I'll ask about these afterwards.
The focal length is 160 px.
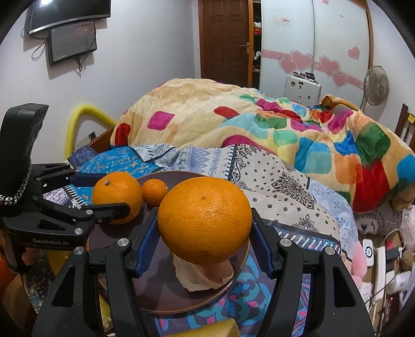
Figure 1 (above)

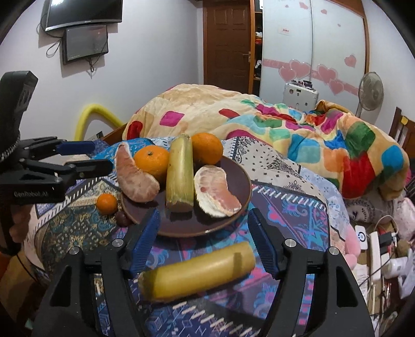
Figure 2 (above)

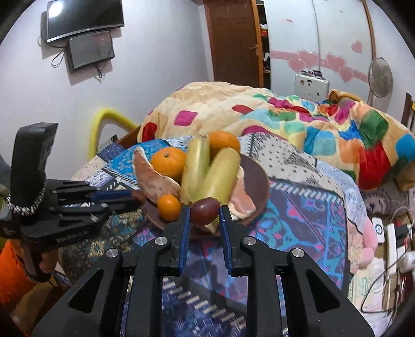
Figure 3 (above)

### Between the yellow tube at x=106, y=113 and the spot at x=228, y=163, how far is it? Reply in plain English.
Best guess: 129.0 cm.

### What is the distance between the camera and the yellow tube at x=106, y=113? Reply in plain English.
The yellow tube at x=106, y=113 sits about 107.7 cm away.

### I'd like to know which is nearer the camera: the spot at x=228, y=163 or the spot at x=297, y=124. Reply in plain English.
That would be the spot at x=228, y=163.

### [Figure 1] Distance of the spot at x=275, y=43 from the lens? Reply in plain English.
The camera is 122.4 cm from the spot at x=275, y=43.

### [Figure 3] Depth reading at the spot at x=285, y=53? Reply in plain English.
It's roughly 129.4 cm from the lens.

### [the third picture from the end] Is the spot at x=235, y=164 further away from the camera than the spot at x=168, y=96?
No

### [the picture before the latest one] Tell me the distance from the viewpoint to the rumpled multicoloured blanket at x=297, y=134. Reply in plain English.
48.0 cm from the camera.

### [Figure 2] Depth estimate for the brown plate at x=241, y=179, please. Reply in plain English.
It's about 24.5 cm away.

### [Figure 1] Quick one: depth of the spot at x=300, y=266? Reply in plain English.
I'd say 5.2 cm.

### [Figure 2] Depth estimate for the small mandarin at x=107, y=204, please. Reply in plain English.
19.5 cm or so.

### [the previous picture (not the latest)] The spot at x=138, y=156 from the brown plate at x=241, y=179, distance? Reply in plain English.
About 16.1 cm, straight-line.

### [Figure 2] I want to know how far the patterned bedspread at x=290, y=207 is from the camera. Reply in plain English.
Maybe 21.4 cm.

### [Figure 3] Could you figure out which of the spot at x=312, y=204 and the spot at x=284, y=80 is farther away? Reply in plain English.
Probably the spot at x=284, y=80.

